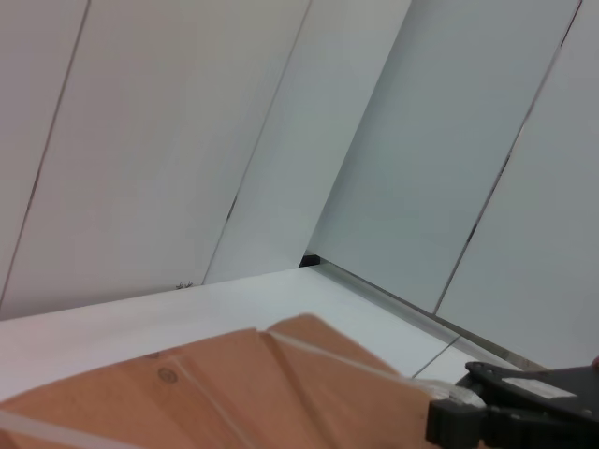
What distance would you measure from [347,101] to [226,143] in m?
0.37

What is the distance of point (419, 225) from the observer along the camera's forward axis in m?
1.24

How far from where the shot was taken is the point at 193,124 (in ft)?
2.69

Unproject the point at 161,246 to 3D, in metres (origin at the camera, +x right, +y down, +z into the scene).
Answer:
(-0.206, 0.031, 0.893)

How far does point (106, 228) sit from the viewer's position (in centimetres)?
78.1

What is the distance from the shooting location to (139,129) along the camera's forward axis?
0.74 meters

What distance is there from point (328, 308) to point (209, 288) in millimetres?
254

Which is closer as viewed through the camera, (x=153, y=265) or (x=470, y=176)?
(x=153, y=265)

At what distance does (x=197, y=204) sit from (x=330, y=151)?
1.317 feet

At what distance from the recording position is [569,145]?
1090mm

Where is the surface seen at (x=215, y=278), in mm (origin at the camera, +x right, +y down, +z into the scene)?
(-145, 96, 1068)

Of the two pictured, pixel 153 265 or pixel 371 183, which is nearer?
pixel 153 265

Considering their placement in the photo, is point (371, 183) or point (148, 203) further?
point (371, 183)

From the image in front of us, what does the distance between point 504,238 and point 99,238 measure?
78.2 centimetres

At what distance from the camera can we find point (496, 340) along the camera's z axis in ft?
3.83

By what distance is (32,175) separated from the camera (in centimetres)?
64.9

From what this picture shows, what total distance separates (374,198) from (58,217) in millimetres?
759

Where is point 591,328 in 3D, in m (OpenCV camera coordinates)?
(0.558, 0.191, 1.079)

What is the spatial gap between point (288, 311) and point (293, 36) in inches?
19.00

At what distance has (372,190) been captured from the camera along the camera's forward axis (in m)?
1.30

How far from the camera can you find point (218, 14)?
2.512ft
